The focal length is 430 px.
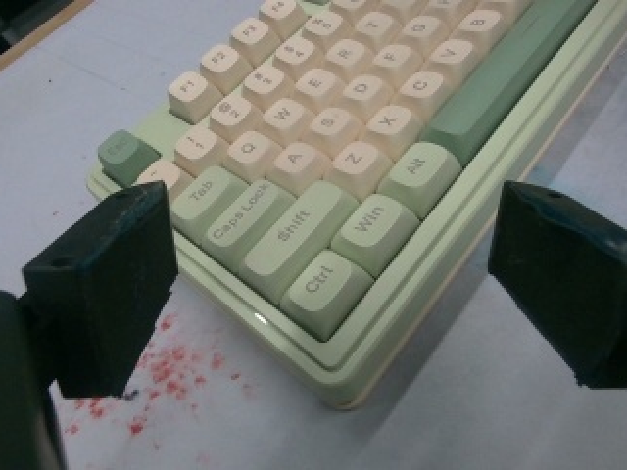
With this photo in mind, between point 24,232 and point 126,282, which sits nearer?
point 126,282

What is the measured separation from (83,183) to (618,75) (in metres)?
0.250

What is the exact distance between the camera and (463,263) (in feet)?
0.451

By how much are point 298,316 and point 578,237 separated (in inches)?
2.73

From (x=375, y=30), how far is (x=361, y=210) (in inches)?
3.44

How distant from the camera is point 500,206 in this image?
0.324 ft

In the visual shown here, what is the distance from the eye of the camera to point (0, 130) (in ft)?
0.935

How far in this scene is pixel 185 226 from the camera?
14.3 centimetres

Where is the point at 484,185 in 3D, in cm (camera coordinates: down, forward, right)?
(-1.5, 13.1, 5.3)

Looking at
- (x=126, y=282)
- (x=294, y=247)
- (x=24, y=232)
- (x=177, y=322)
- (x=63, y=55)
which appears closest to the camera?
(x=126, y=282)

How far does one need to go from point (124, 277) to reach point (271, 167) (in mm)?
77

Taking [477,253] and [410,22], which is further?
[410,22]

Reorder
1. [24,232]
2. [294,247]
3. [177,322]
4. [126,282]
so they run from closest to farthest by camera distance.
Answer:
[126,282] < [294,247] < [177,322] < [24,232]

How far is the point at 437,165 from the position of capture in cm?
12.8

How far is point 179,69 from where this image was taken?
262 mm

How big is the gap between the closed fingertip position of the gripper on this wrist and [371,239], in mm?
18

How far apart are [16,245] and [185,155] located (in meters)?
0.121

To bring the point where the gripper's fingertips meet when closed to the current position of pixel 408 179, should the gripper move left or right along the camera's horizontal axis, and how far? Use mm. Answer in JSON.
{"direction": "right", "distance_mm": 24}

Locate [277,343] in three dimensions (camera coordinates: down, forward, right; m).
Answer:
(0.030, 0.119, -0.010)

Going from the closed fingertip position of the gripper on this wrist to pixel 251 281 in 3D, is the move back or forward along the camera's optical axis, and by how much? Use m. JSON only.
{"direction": "forward", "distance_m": 0.019}

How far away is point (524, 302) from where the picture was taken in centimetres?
9.2

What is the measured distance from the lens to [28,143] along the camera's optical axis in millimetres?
265

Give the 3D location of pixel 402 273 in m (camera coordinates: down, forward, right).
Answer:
(0.011, 0.120, 0.025)

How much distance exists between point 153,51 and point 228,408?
0.808ft

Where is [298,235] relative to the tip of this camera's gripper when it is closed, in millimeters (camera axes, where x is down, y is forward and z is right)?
(5, 19, -9)

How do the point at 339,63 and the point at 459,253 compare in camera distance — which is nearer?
the point at 459,253

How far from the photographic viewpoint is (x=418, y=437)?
11.5 centimetres
